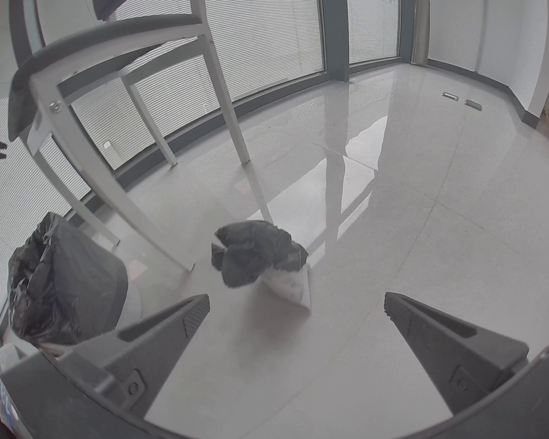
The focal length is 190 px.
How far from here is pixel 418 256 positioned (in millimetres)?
291

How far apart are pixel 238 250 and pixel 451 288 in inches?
14.80

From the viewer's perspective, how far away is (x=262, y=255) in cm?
22.4

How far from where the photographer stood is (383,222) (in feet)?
1.165

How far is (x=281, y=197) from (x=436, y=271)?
1.248 feet

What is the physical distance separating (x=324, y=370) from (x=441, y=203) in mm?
445

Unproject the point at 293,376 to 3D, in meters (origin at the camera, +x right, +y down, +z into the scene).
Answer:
(0.023, 0.242, 0.232)

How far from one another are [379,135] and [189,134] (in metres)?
0.781

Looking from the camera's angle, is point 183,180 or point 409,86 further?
point 409,86

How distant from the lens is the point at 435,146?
0.464 meters

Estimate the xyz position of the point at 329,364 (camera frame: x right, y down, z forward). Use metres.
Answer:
(0.078, 0.223, 0.232)

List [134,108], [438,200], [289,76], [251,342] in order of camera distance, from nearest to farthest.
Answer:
[251,342], [438,200], [134,108], [289,76]

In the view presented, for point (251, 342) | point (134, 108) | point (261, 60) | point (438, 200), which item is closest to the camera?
point (251, 342)

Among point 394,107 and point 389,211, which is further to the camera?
point 394,107

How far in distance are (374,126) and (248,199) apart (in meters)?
0.553

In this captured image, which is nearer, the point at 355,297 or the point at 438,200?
the point at 355,297

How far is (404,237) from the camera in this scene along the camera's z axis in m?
0.323

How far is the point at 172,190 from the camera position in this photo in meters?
0.586

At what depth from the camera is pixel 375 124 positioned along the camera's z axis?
0.599 metres

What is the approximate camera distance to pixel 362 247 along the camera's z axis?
336mm

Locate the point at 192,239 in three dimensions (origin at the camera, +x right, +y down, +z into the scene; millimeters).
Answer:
(-204, 51, 438)

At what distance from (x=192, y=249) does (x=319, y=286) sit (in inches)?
11.73

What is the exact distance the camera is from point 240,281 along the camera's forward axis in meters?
0.212
